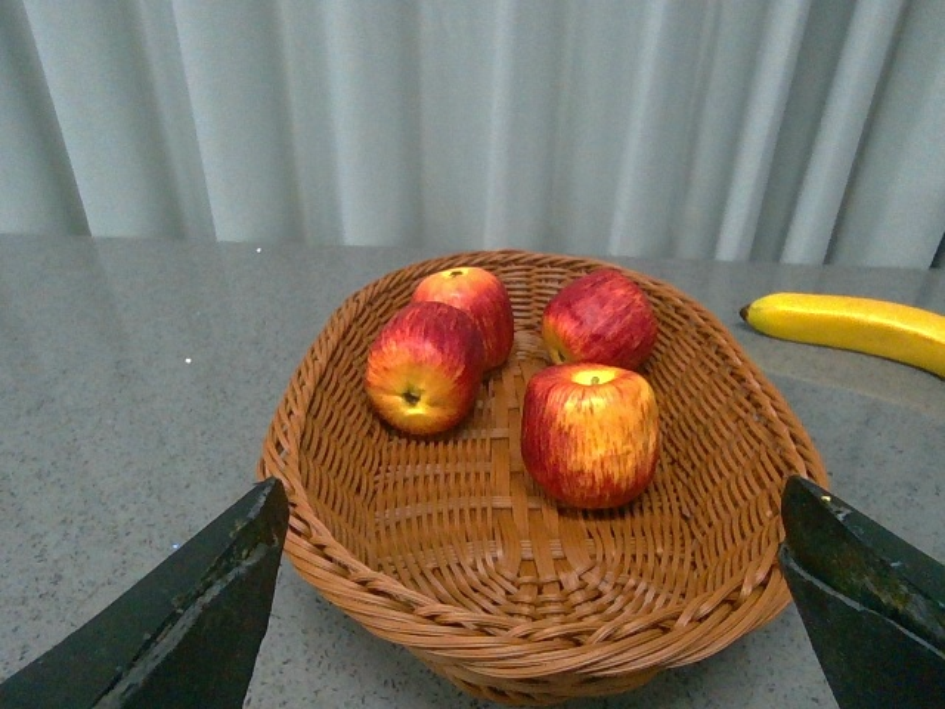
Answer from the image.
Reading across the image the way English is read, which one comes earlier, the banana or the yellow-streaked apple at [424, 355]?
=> The yellow-streaked apple.
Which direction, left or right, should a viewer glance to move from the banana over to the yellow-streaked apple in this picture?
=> Left.
